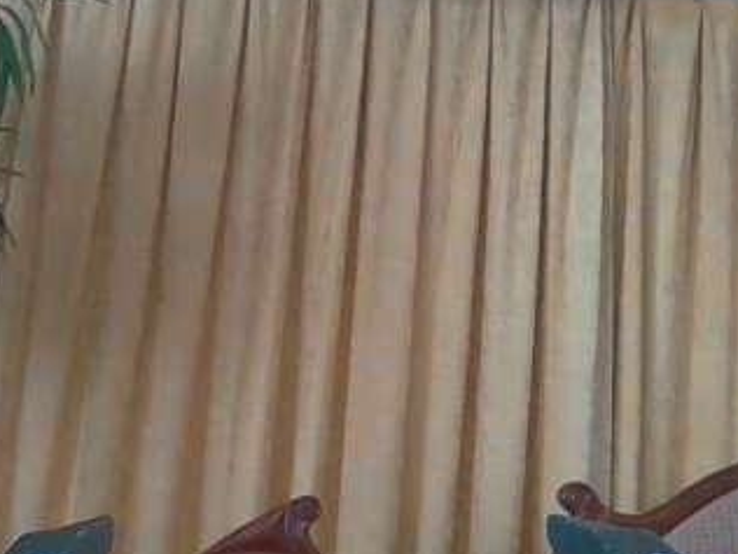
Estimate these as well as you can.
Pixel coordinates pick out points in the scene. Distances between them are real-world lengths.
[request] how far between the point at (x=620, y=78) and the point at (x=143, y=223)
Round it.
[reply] about 1.4 metres
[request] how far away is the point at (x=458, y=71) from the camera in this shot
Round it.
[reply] about 2.6 metres
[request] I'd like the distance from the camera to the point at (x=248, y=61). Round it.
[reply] about 2.6 metres
